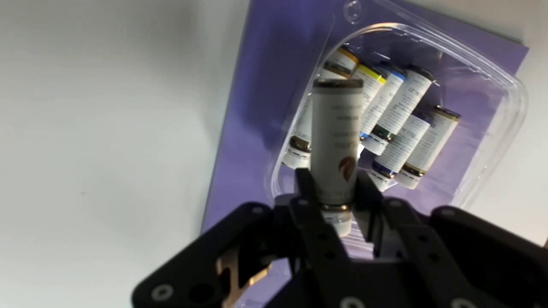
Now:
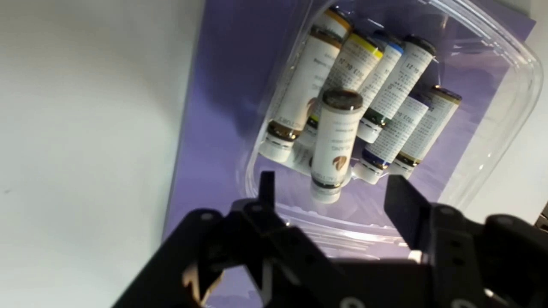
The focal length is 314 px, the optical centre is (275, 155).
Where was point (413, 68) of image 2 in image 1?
[414, 91]
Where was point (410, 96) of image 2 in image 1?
[413, 114]
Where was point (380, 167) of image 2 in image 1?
[388, 176]
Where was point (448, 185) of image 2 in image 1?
[455, 195]
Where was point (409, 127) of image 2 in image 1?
[412, 141]
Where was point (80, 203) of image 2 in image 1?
[137, 202]
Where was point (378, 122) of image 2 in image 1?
[385, 137]
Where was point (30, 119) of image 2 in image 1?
[106, 134]
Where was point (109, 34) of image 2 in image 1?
[168, 69]
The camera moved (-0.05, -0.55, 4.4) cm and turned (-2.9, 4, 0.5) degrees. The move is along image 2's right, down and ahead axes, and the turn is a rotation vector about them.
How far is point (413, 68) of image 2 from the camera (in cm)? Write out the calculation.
In image 1: (414, 91)
Lens distortion: small
Without the rotation = (414, 91) rotated by (2.9, -4, -0.5) degrees = (389, 75)
Disparity in x = 389 - 413 = -24 px
Pixels from centre = 389 - 275 = 114 px
Depth = (focal length × move right - pixels from centre × move ahead) / disparity = (314 × (-0.05) - 114 × 4.4) / (-24) = (-15.7 - 501.6) / (-24) = -517.3 / (-24) = 21.6 cm
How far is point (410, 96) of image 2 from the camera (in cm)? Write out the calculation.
In image 1: (413, 114)
Lens distortion: small
Without the rotation = (413, 114) rotated by (2.9, -4, -0.5) degrees = (388, 98)
Disparity in x = 388 - 410 = -22 px
Pixels from centre = 388 - 275 = 113 px
Depth = (focal length × move right - pixels from centre × move ahead) / disparity = (314 × (-0.05) - 113 × 4.4) / (-22) = (-15.7 - 497.2) / (-22) = -512.9 / (-22) = 23.3 cm
